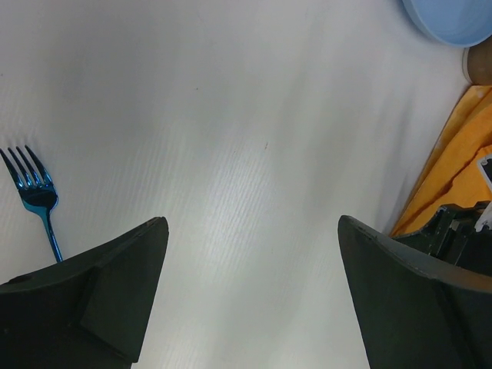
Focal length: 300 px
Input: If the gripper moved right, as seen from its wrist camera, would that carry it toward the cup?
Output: yes
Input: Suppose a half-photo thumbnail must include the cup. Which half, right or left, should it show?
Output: right
